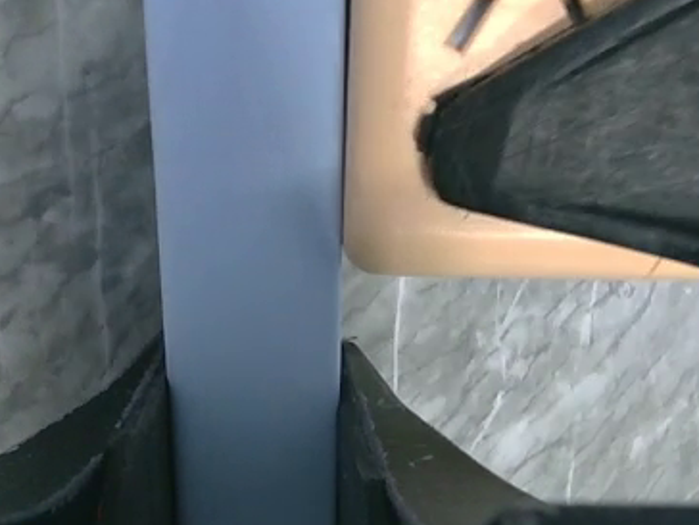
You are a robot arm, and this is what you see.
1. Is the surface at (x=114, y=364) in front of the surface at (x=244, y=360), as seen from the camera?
nope
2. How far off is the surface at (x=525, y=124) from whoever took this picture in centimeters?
approx. 9.0 centimeters
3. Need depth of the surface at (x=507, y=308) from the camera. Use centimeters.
approx. 21.0 centimeters
